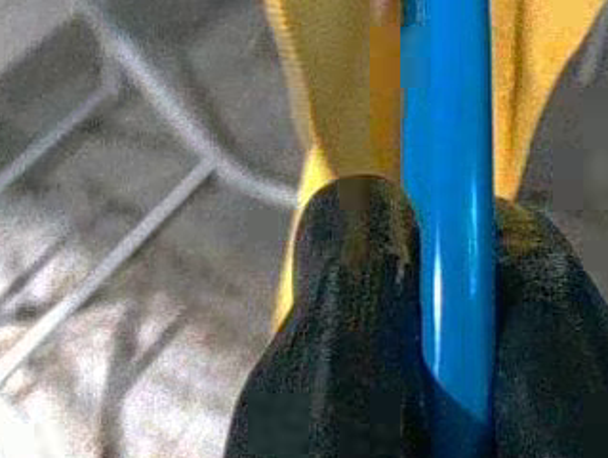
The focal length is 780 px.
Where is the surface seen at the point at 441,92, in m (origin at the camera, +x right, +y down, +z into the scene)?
(0.014, -0.014, 0.079)

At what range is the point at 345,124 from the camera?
12.3 centimetres

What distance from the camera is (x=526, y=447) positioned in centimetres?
6.0

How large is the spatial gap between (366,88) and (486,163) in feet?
0.16

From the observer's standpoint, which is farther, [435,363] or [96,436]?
[96,436]

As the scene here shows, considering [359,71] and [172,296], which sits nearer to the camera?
[359,71]

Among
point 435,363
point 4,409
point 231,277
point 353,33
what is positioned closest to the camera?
point 435,363

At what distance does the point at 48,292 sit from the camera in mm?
932

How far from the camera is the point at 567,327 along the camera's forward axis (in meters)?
0.07

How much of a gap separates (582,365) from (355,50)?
0.224 feet

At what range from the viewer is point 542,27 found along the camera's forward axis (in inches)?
4.90

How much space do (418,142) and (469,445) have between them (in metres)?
0.03

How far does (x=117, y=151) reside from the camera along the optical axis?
1.04m

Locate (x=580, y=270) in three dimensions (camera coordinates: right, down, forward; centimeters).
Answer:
(2.9, 0.4, 7.9)

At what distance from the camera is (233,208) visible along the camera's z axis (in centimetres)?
94.9

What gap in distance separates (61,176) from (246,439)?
1022 mm

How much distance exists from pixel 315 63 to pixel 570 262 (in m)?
0.06

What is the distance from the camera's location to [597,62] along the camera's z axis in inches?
38.84

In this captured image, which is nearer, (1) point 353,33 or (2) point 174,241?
(1) point 353,33

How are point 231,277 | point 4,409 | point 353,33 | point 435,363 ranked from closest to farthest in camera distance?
point 435,363 < point 353,33 < point 4,409 < point 231,277

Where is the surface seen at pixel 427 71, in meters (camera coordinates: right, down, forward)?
(0.013, -0.017, 0.081)

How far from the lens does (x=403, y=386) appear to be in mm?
64
